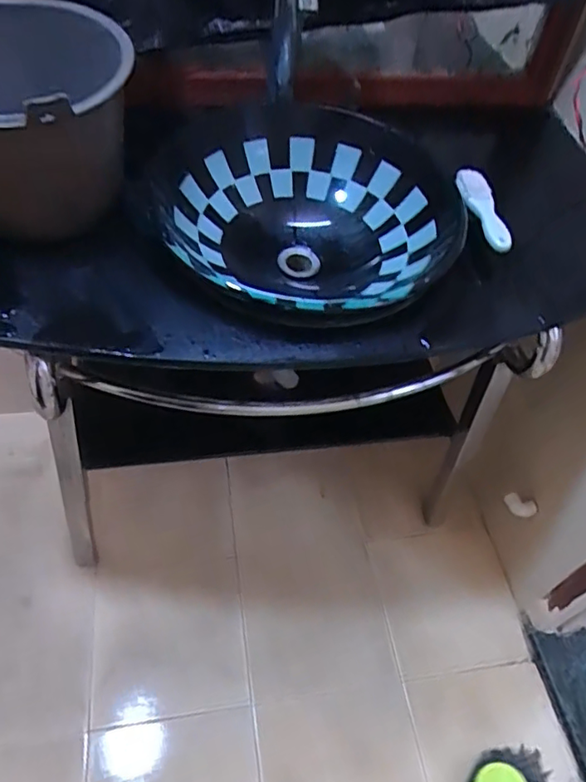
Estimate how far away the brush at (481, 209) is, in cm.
76.8
